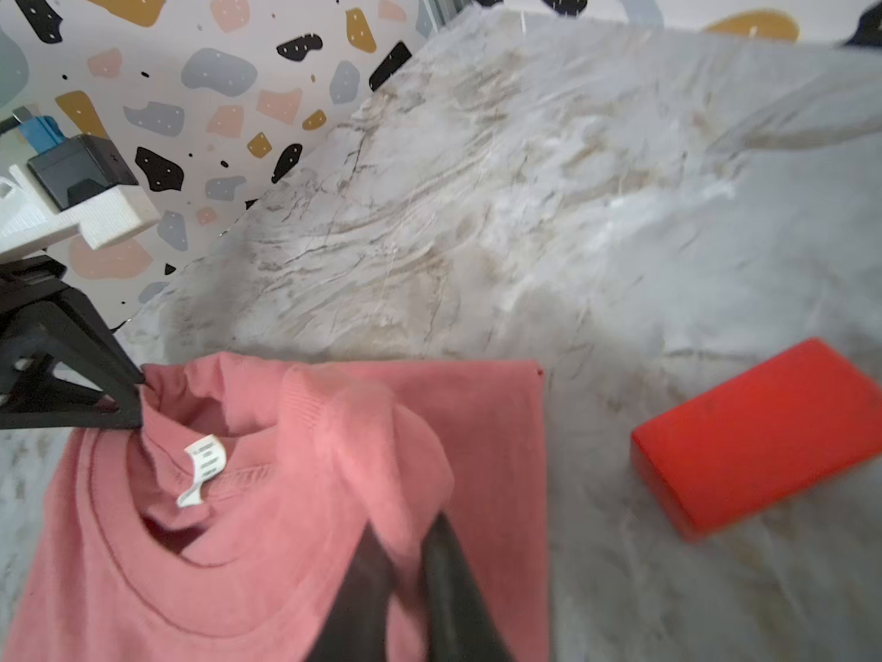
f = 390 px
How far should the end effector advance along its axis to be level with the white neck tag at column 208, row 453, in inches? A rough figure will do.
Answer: 3 in more.
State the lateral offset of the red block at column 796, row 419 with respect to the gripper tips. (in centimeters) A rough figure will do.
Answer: 10 cm right, approximately.
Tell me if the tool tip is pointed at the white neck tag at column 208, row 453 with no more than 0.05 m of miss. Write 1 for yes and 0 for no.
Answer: 0
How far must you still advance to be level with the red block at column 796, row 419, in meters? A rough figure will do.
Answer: 0.02 m along the approach axis.
